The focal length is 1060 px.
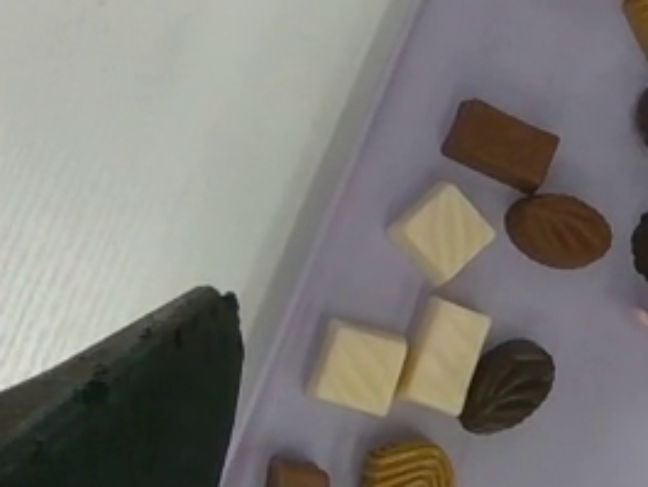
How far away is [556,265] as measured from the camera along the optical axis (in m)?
0.353

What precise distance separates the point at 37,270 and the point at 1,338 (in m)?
0.022

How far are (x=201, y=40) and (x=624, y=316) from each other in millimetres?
170

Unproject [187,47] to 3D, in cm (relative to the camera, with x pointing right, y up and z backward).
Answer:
(-4.2, 6.3, -35.0)

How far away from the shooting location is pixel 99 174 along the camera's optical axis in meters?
0.344

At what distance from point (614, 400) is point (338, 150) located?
128 mm

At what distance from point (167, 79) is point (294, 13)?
0.046 m

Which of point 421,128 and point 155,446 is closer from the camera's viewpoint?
point 155,446

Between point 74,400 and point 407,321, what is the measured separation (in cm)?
24.9

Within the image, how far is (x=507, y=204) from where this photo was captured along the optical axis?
1.178 ft

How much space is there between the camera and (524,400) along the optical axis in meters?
0.344

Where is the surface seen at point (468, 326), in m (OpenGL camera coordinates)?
(0.047, -0.027, -0.341)

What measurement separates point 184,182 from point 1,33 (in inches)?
2.75

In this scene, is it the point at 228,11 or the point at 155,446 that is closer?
the point at 155,446

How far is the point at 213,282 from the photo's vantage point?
13.68 inches

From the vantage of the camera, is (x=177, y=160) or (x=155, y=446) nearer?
(x=155, y=446)

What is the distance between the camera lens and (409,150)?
1.169 ft

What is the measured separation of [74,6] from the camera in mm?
346

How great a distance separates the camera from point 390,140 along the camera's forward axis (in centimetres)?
35.6

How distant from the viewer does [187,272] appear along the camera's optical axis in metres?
0.347

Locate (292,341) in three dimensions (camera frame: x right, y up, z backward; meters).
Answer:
(-0.008, -0.031, -0.349)
